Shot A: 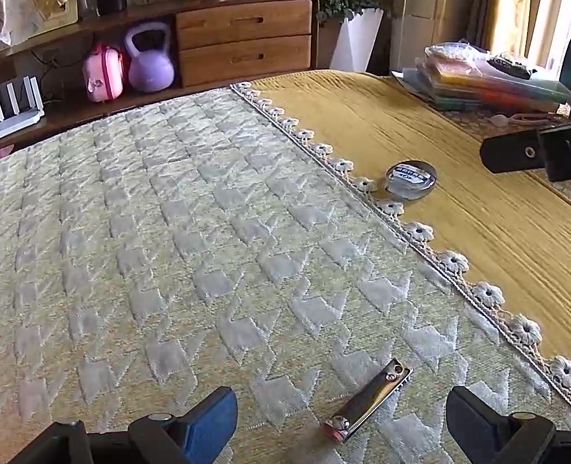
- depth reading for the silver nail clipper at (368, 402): 183 mm
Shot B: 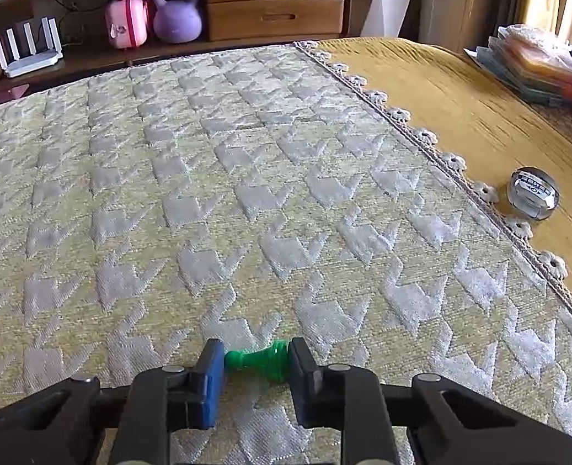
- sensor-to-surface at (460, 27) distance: 1416 mm
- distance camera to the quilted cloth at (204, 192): 245 mm
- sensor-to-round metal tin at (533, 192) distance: 236 mm
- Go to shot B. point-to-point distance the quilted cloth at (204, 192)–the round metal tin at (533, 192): 211 mm
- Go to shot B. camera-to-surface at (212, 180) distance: 253 mm
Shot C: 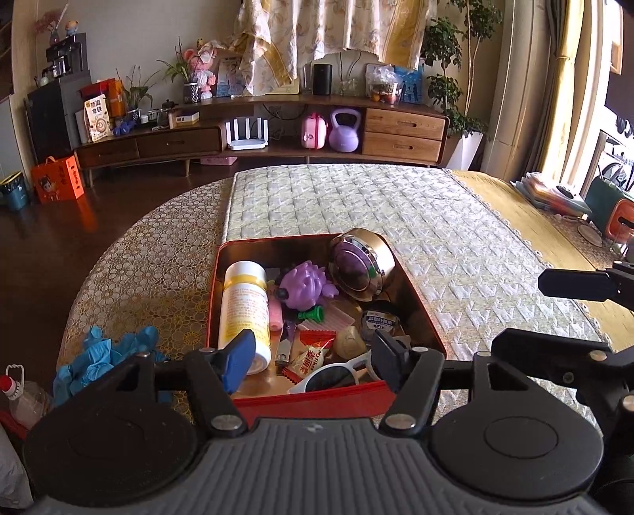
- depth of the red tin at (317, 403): 187 mm
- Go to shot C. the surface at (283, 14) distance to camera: 1279 mm
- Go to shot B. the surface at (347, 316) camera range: 185 mm
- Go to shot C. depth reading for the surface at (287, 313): 299 mm
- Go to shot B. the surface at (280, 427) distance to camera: 146 mm
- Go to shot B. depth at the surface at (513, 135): 320 mm
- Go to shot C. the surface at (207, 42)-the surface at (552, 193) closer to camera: The surface at (552, 193)
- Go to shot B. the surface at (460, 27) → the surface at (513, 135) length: 1415 mm
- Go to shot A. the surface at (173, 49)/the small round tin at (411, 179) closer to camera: The small round tin at (411, 179)
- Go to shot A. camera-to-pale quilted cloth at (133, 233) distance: 306 mm
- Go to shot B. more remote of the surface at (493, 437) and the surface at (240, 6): The surface at (240, 6)
